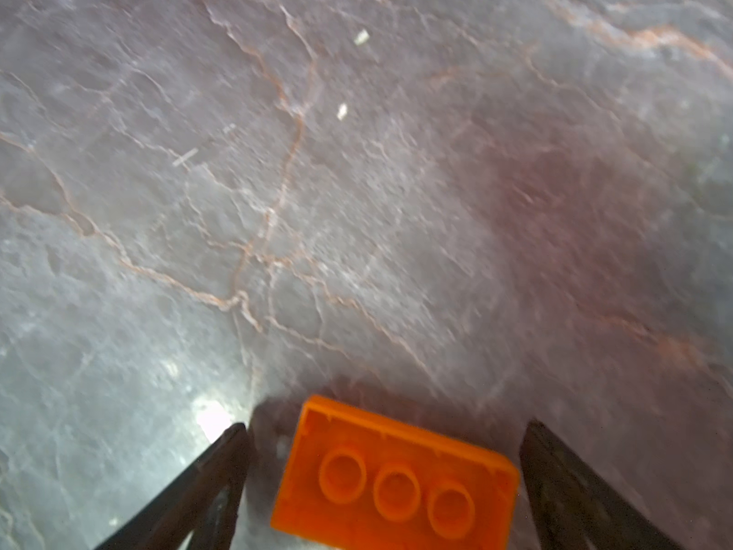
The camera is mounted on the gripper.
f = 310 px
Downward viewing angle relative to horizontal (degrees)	84 degrees
